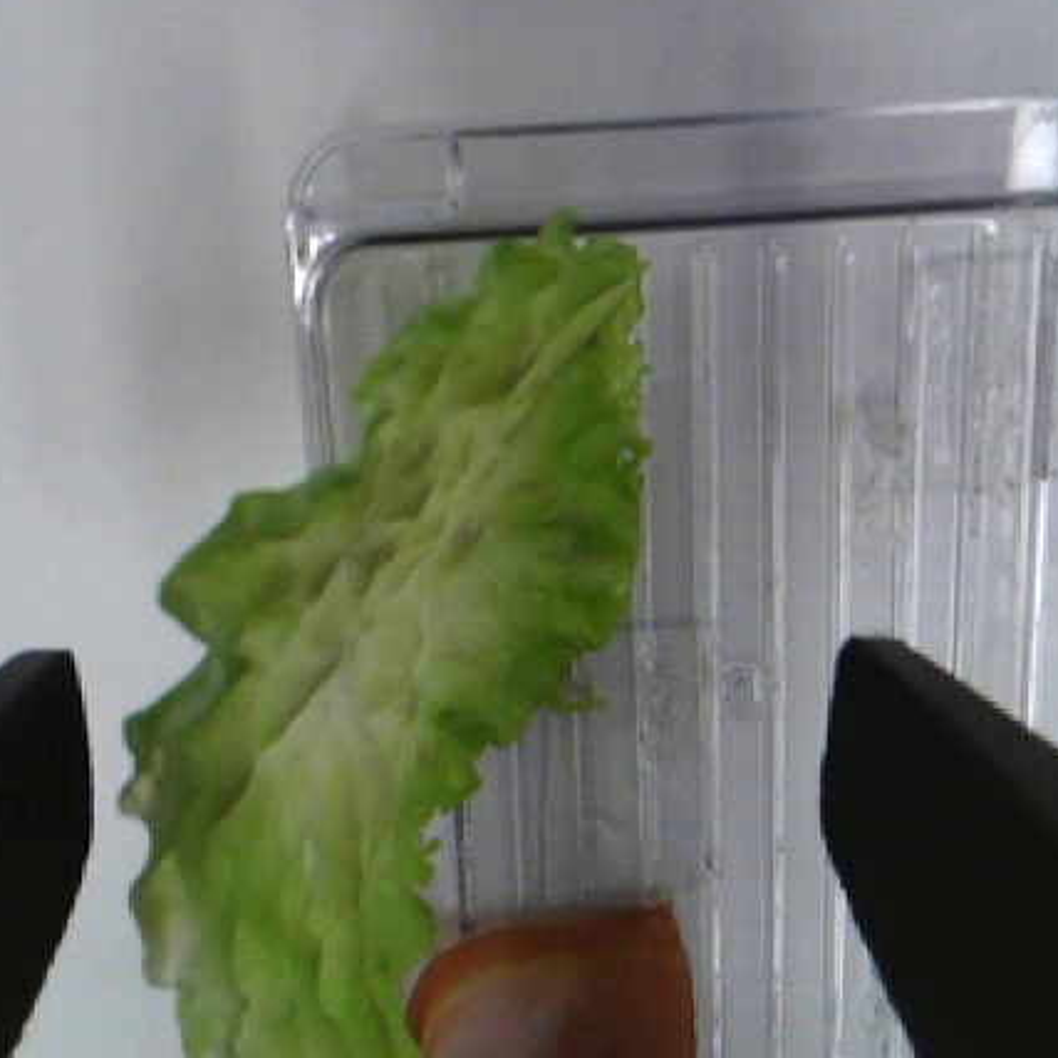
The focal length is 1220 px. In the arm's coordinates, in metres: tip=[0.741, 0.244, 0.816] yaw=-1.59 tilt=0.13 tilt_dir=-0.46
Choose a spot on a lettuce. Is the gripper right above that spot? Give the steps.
Lettuce: pixel (390, 610)
Spot straight below the gripper: (431, 574)
Error right in the image ≈ -0.006 m
Error up in the image ≈ -0.004 m
Image right, in the arm's axes = (cos(yaw), sin(yaw)) = (cos(-1.59), sin(-1.59)) = (-0.019, -1.000)
Image up, in the arm's axes = (-sin(yaw), cos(yaw)) = (1.000, -0.019)
Move = error right × image right + error up × image up = -0.006 × (-0.019, -1.000) + (-0.004) × (1.000, -0.019) = (-0.004, 0.006) m
Goal = tip + move = (0.741, 0.244) + (-0.004, 0.006) = (0.737, 0.250) m
Length of the move = √((-0.004)² + 0.006²) = 0.007 m
Lined up (within 0.02 m)? 0.007 < 0.02, so yes
